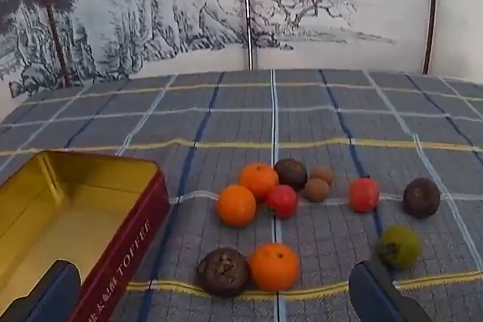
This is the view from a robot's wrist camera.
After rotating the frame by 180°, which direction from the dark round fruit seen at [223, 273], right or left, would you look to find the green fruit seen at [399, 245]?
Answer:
Left
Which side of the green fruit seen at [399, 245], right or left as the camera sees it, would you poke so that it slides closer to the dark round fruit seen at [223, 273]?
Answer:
Right
